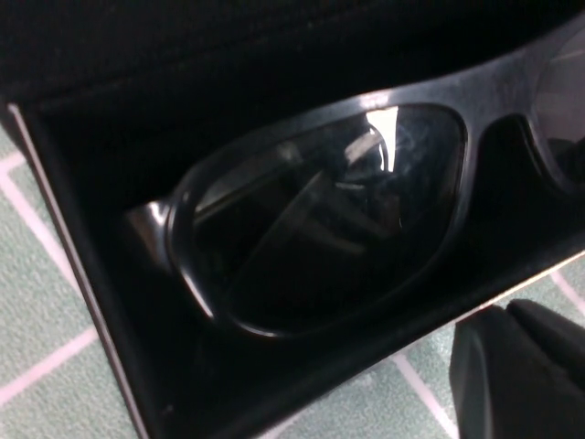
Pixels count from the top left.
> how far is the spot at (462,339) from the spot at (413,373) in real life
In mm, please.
51
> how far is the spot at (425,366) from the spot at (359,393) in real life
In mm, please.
21
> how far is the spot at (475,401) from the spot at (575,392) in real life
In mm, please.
15
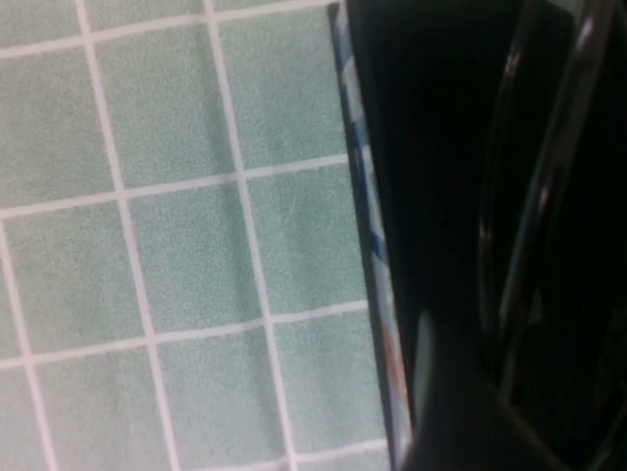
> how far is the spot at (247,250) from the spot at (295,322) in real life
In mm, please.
29
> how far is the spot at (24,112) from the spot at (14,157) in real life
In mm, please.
15
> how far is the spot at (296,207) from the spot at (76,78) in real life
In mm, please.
81
